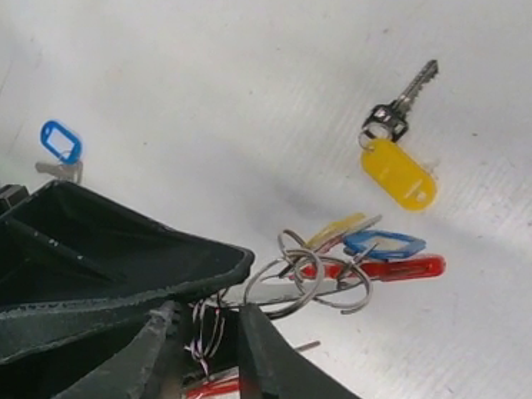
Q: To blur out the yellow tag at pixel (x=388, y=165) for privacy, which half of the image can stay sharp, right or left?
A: Left
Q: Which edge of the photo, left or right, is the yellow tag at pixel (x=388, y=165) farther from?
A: Left
